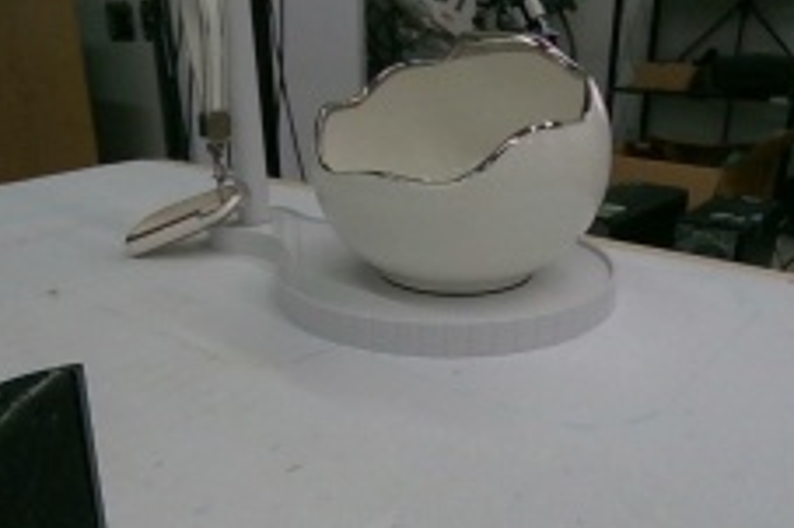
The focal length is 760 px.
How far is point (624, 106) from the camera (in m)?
3.089
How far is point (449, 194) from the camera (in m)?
0.294
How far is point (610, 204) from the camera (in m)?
1.728
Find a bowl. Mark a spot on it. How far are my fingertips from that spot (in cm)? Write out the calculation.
Where the fingertips would meet: pixel (437, 407), depth ≈ 11.2 cm
Bowl: pixel (463, 110), depth ≈ 38.0 cm
Forward = object depth - fingertip depth = 38.0 - 11.2 = 26.8 cm
Right of the fingertips ≈ 3.4 cm
Down from the fingertips ≈ -13.3 cm
Straight-line distance = √(forward² + right² + down²) = √(26.8² + 3.4² + (-13.3)²) = 30.1 cm
